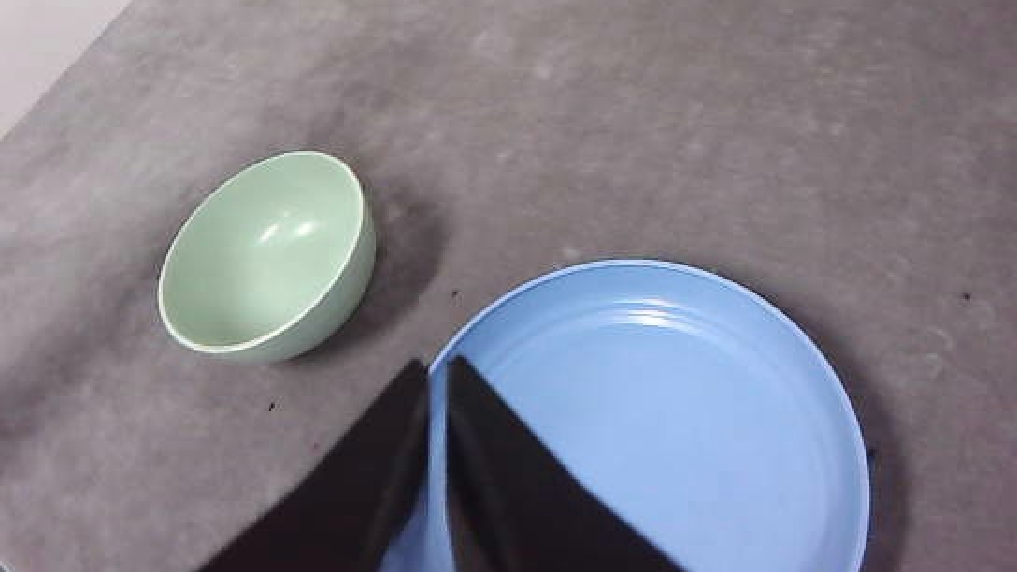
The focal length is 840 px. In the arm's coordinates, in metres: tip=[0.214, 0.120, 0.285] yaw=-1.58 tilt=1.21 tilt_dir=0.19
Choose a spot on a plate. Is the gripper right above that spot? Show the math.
Plate: pixel (672, 442)
Where the gripper would land: below the picture
Gap right in the picture ≈ -0.008 m
Gap up in the picture ≈ 0.118 m
Picture right, in the arm's axes = (cos(yaw), sin(yaw)) = (cos(-1.58), sin(-1.58)) = (-0.009, -1.000)
Picture up, in the arm's axes = (-sin(yaw), cos(yaw)) = (1.000, -0.009)
Move = gap right × picture right + gap up × picture up = -0.008 × (-0.009, -1.000) + 0.118 × (1.000, -0.009) = (0.118, 0.007) m
Target = tip + move = (0.214, 0.120) + (0.118, 0.007) = (0.332, 0.127) m
Length of the move = √(0.118² + 0.007²) = 0.118 m
Lined up (within 0.02 m)? 0.118 ≥ 0.02, so no
